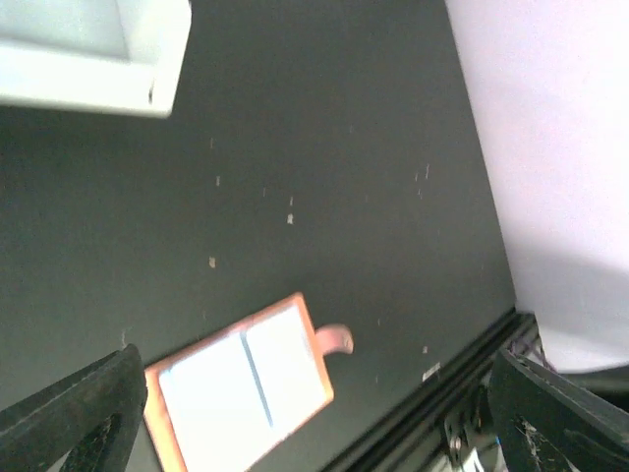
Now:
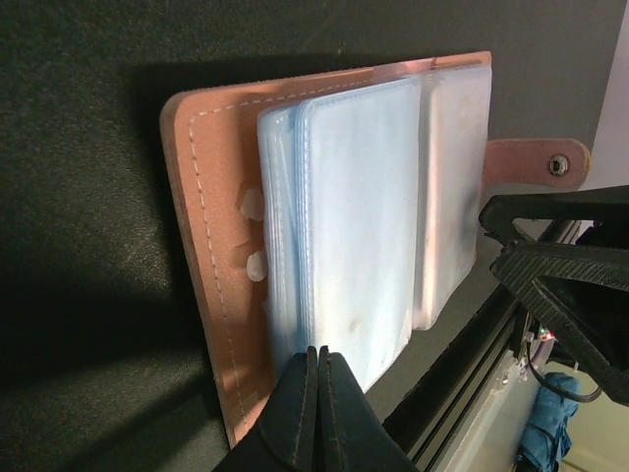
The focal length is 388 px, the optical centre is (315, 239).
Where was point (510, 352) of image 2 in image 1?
[446, 458]
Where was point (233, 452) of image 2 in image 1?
on the gripper
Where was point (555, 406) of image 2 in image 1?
out of view
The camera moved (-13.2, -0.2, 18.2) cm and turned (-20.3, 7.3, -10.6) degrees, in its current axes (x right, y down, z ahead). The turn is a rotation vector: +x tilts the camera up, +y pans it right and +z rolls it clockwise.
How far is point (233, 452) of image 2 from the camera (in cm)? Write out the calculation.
Same point in image 1: it moves with the camera, so can't triangulate
Depth ≈ 5.3 cm
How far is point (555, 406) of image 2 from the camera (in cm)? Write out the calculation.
Same point in image 1: out of view, so can't triangulate
Depth ≈ 71.2 cm
